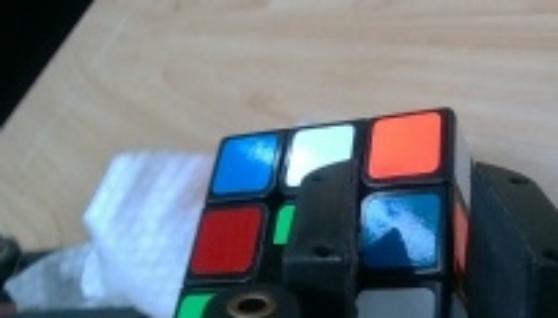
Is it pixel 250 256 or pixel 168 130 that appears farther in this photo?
pixel 168 130

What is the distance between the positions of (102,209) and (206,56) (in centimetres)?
18.3

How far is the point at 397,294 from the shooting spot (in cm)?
9.0

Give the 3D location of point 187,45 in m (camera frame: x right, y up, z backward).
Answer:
(-0.050, 0.063, -0.346)

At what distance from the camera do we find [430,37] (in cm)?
21.7

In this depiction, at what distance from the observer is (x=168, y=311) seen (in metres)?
0.152

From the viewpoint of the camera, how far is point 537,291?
0.069 metres

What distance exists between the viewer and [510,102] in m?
0.178

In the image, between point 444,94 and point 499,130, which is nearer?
point 499,130

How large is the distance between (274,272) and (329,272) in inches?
1.10

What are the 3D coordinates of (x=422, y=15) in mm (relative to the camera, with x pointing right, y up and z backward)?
(56, 55, -227)

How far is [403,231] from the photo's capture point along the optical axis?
9.5cm

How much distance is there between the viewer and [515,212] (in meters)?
0.081

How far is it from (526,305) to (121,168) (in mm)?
112

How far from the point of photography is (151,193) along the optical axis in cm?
15.2

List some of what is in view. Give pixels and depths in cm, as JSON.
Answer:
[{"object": "wipe", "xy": [138, 223], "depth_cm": 15.2}, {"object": "cube", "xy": [400, 231], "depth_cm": 9.6}]

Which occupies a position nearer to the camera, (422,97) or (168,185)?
(168,185)

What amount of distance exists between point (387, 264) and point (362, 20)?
0.573 ft
